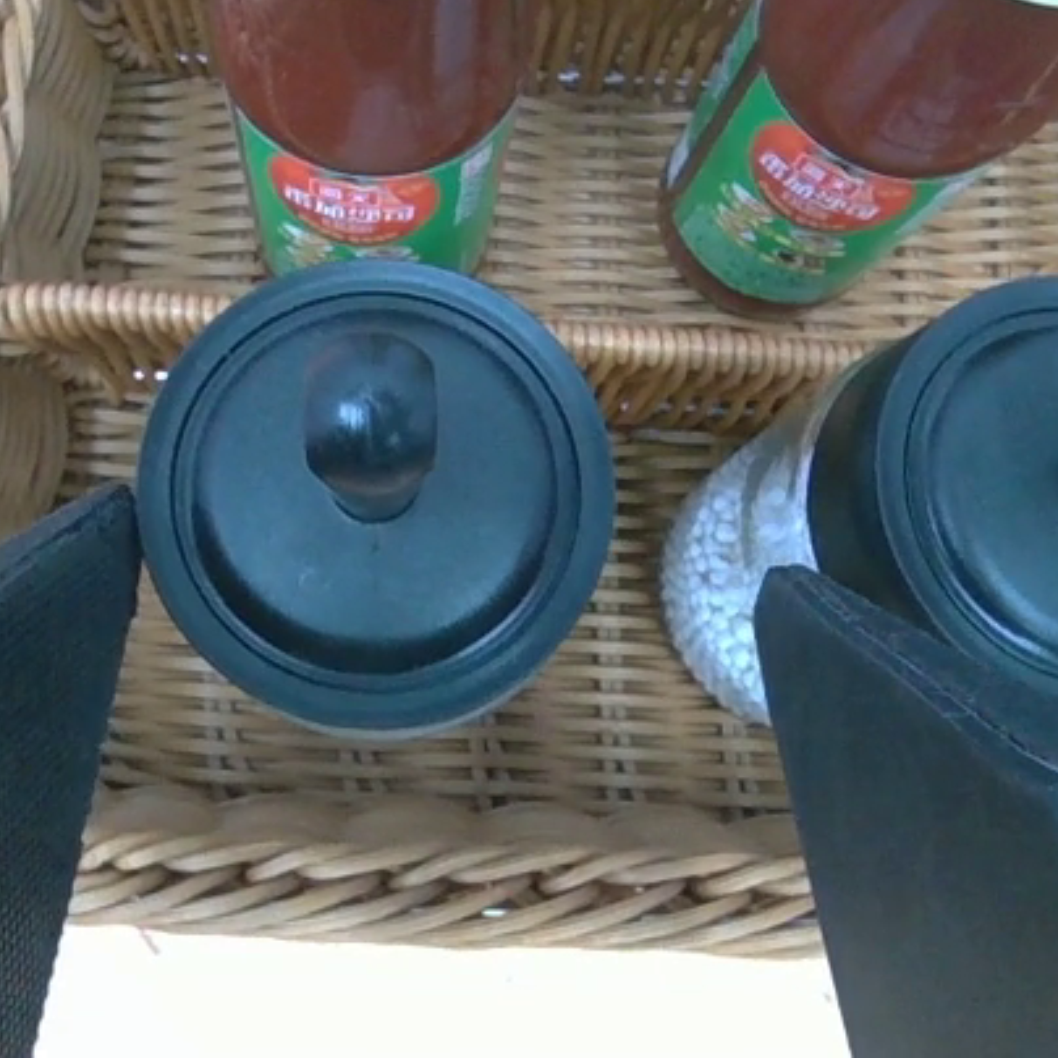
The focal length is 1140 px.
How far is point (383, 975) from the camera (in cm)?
24.3
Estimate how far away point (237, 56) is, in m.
0.171
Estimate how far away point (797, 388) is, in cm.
22.4
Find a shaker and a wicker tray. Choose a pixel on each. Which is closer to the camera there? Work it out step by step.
Shaker: at (378, 454), depth ≈ 10.9 cm
Wicker tray: at (619, 841), depth ≈ 20.3 cm
Compare the depths: 10.9 < 20.3
Answer: shaker
